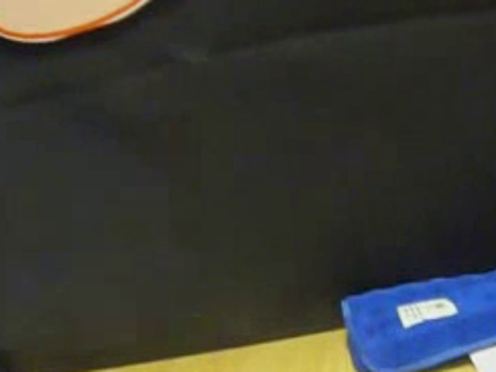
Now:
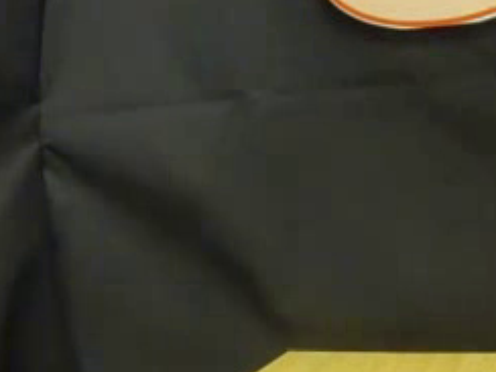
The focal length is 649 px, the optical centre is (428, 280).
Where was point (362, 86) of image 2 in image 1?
[22, 105]
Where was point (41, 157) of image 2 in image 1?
out of view
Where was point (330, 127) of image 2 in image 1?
out of view
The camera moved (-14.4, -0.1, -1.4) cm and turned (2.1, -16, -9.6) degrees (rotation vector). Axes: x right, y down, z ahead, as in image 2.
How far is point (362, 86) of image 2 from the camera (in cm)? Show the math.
In image 1: (22, 105)
Lens distortion: too large to triangulate
Depth by eye ≈ 64.3 cm
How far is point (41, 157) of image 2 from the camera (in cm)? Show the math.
In image 1: out of view, so can't triangulate
Depth by eye ≈ 63.7 cm
